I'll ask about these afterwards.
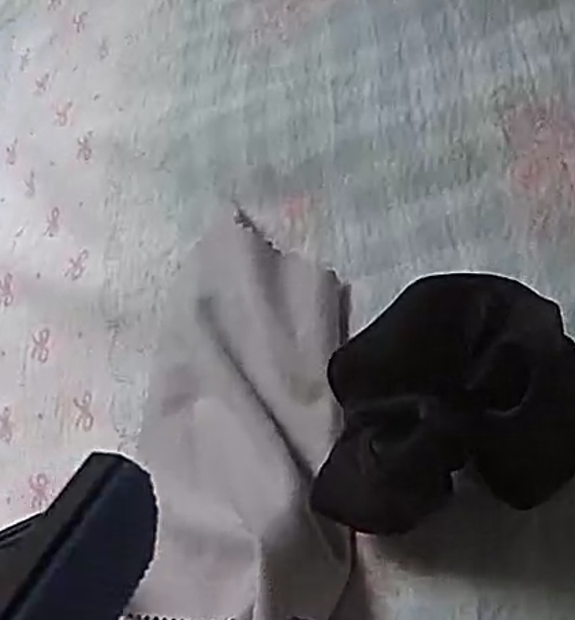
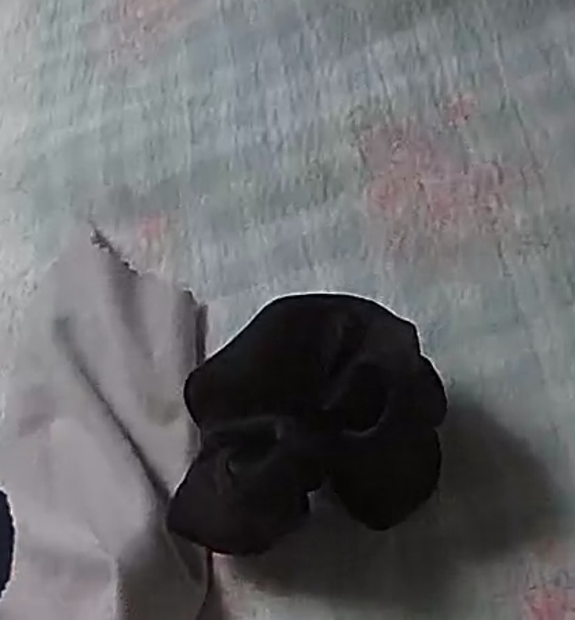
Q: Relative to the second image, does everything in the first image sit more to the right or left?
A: right
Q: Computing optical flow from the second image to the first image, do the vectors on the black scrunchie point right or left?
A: right
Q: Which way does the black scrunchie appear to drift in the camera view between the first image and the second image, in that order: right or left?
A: left
